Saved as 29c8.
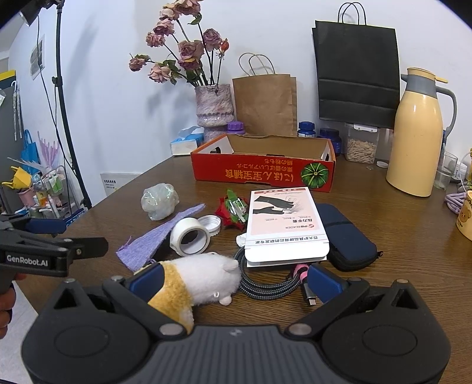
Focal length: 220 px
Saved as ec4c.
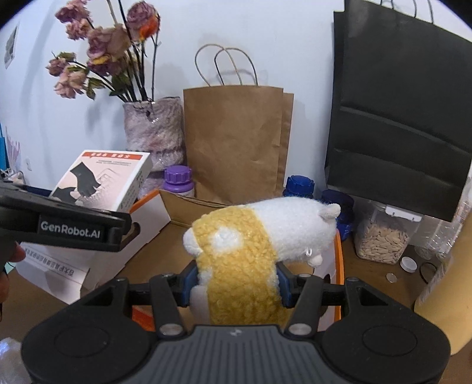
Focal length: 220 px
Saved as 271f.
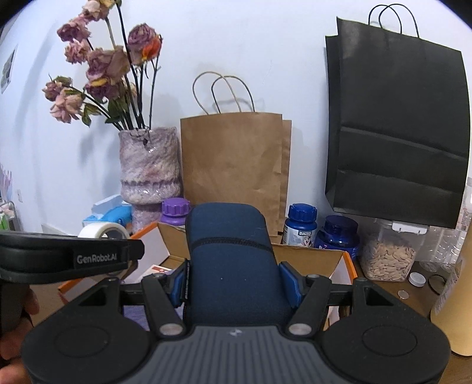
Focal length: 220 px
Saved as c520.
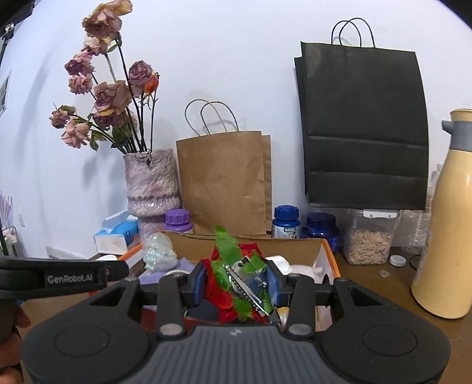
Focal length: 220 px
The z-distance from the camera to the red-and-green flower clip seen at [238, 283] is 11.6 centimeters.
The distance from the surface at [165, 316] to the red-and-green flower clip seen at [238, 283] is 5.9 centimeters.
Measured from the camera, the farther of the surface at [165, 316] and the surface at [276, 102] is the surface at [276, 102].
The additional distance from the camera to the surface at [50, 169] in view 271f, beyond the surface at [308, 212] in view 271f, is 28.8 centimeters.
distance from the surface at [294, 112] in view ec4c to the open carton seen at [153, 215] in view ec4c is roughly 33.0 centimeters
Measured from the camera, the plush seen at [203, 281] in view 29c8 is 20.7 centimeters away.
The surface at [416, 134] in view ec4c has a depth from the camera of 22.5 centimeters.
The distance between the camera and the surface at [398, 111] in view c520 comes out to 29.0 centimeters.
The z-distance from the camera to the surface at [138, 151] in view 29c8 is 102.3 centimeters.
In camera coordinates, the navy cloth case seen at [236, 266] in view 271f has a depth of 12.1 centimeters.
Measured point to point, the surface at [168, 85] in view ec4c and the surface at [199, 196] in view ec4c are 27.7 centimeters apart.
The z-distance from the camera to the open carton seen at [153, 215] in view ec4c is 38.2 centimeters.
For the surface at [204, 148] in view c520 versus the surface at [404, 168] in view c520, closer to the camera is the surface at [404, 168] in view c520.
